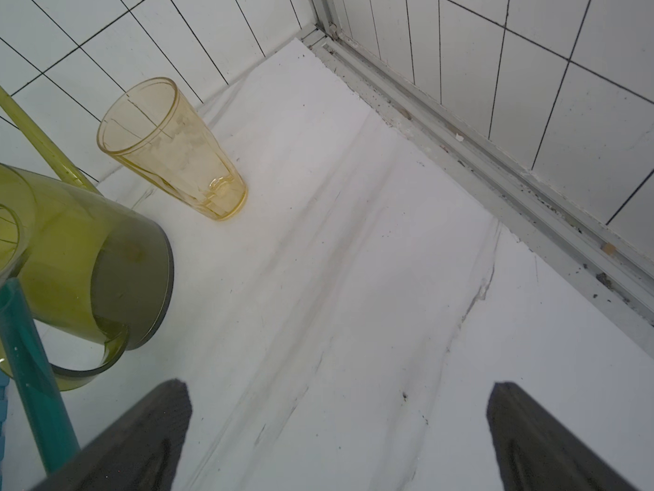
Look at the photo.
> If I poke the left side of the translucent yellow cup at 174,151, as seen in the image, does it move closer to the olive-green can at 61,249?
no
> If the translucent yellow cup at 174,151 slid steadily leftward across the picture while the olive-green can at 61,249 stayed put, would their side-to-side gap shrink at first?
yes
